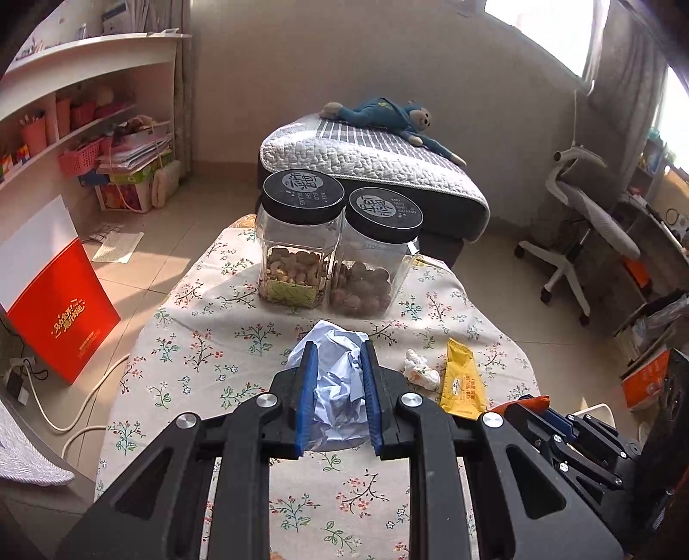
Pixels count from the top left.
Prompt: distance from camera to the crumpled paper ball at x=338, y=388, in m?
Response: 0.111m

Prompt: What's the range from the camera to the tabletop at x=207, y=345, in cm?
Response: 30.2cm

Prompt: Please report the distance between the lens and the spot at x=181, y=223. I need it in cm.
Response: 86.8cm

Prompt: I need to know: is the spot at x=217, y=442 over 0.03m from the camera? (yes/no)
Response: yes

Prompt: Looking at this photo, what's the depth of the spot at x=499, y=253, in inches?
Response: 45.1in

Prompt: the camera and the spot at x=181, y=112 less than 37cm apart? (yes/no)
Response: no

